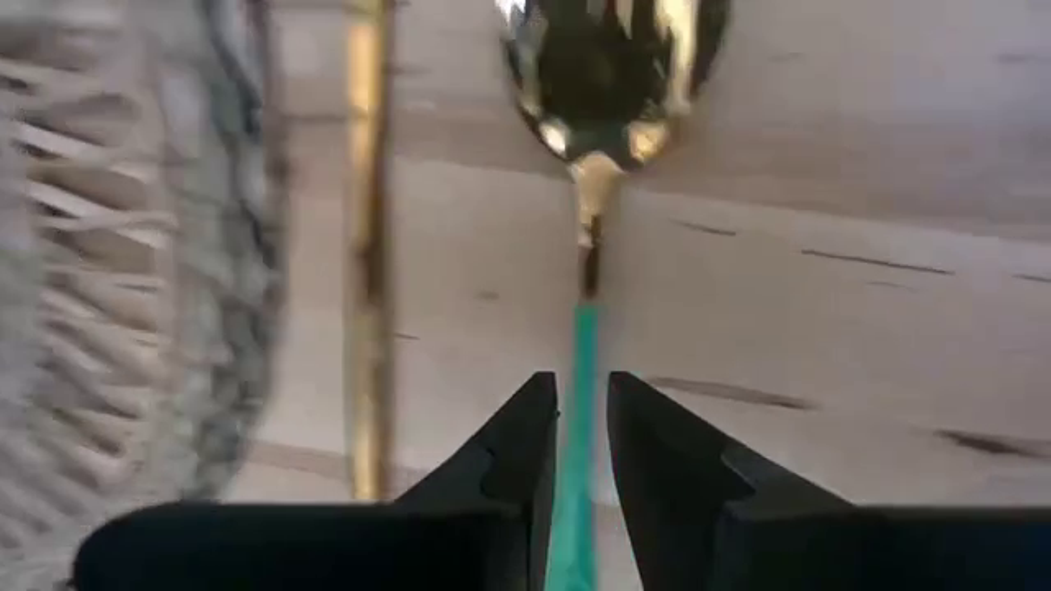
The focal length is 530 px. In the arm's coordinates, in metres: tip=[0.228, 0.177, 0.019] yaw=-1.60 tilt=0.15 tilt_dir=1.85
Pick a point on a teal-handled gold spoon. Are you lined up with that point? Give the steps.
Teal-handled gold spoon: pixel (606, 74)
Where the gripper would land: (585, 336)
Offset right in the picture ≈ 0.001 m
Offset up in the picture ≈ 0.060 m
Picture right, in the arm's axes = (cos(yaw), sin(yaw)) = (cos(-1.60), sin(-1.60)) = (-0.029, -1.000)
Picture up, in the arm's axes = (-sin(yaw), cos(yaw)) = (1.000, -0.029)
Move = offset right * picture right + offset up * picture up = 0.001 * (-0.029, -1.000) + 0.060 * (1.000, -0.029) = (0.060, -0.003) m
Goal = tip + move = (0.228, 0.177) + (0.060, -0.003) = (0.288, 0.174) m
Length of the move = sqrt(0.060^2 + (-0.003)^2) = 0.060 m
Lined up (within 0.02 m)? 0.060 >= 0.02, so no
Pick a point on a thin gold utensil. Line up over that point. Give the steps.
Thin gold utensil: pixel (370, 247)
Where the gripper would land: (585, 336)
Offset right in the picture ≈ -0.054 m
Offset up in the picture ≈ 0.020 m
Picture right, in the arm's axes = (cos(yaw), sin(yaw)) = (cos(-1.60), sin(-1.60)) = (-0.029, -1.000)
Picture up, in the arm's axes = (-sin(yaw), cos(yaw)) = (1.000, -0.029)
Move = offset right * picture right + offset up * picture up = -0.054 * (-0.029, -1.000) + 0.020 * (1.000, -0.029) = (0.022, 0.053) m
Goal = tip + move = (0.228, 0.177) + (0.022, 0.053) = (0.250, 0.230) m
Length of the move = sqrt(0.022^2 + 0.053^2) = 0.057 m
Lined up to begin with (within 0.02 m)? 0.057 >= 0.02, so no
